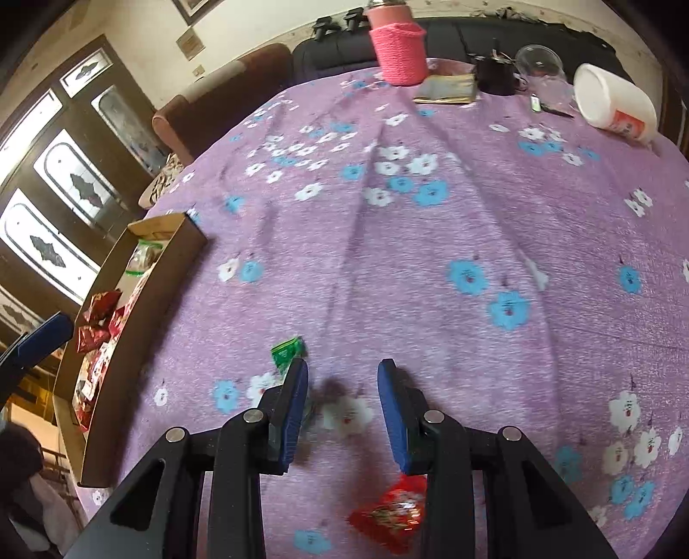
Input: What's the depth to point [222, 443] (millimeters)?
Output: approx. 62 mm
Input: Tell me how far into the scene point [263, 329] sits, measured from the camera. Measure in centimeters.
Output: approx. 16.2 cm
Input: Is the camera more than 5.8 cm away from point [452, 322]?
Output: yes
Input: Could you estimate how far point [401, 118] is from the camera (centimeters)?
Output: approx. 22.3 cm
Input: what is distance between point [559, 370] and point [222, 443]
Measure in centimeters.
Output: approx. 14.1 cm
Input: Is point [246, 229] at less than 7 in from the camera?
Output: no
